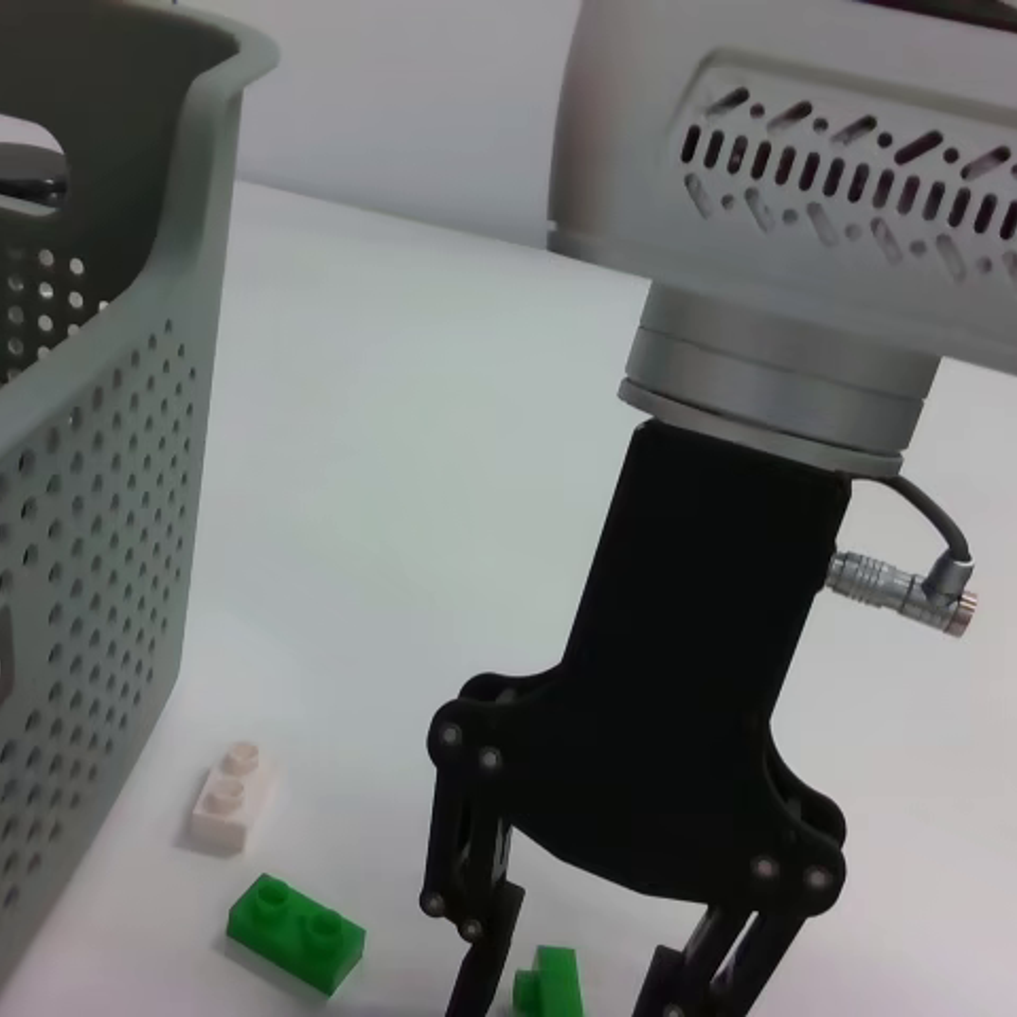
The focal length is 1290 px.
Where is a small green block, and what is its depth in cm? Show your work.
Position in the image: (545, 984)
Edge pixels: (513, 980), (579, 980)
Apparent span = 579 - 513 = 66 px
Physical span ≈ 1.5 cm
Distance from the camera = focal length · physical span / apparent span = 1290 · 1.5 / 66 = 29.3 cm
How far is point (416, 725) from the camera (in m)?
0.401
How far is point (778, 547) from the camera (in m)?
0.225
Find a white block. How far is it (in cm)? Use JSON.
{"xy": [227, 801], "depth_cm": 34.6}
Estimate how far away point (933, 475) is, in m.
0.591
